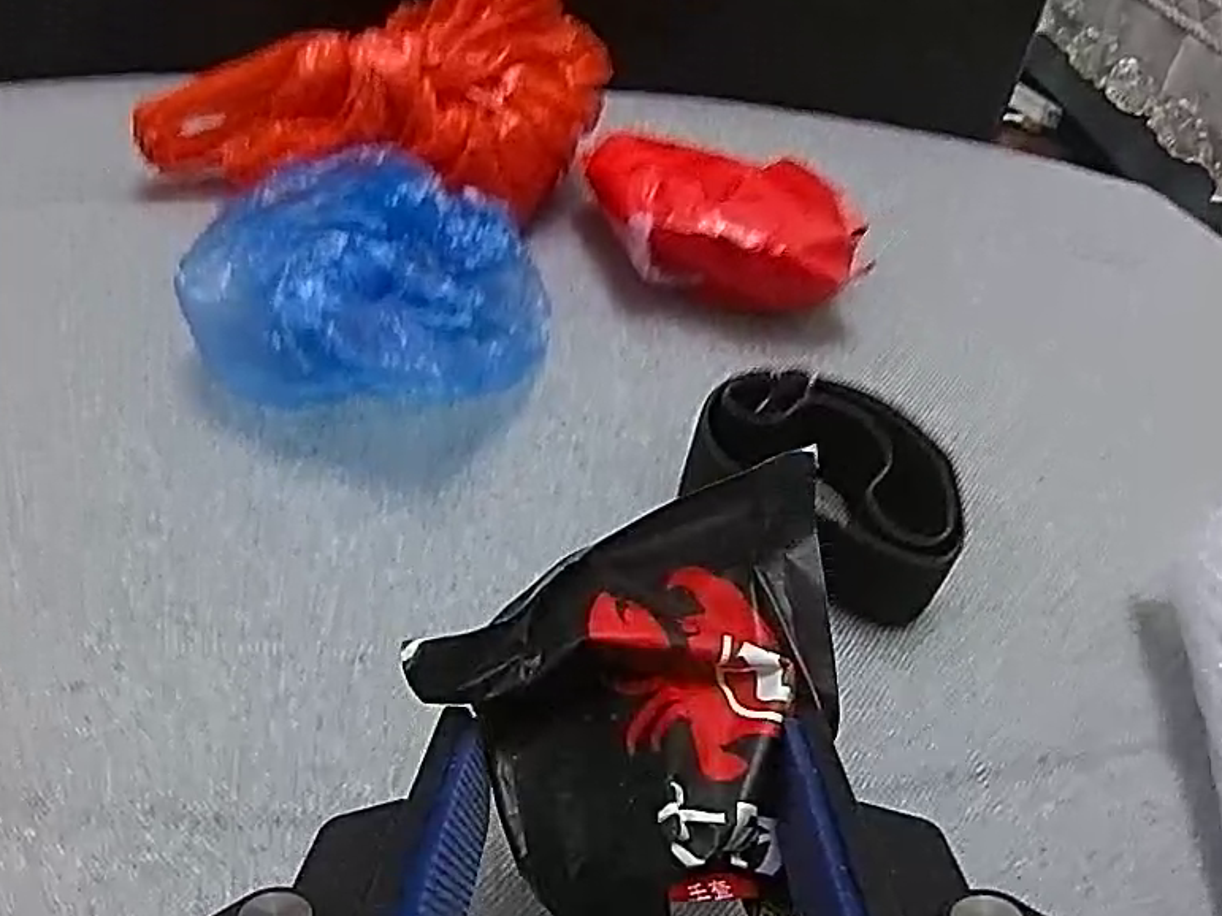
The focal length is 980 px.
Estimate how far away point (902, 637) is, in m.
0.199
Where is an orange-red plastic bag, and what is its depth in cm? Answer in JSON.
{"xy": [481, 75], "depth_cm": 24.8}
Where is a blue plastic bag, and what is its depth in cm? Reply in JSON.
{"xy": [349, 274], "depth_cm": 21.8}
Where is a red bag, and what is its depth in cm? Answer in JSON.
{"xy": [736, 232], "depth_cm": 24.4}
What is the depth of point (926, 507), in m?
0.196
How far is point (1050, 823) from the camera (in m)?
0.173
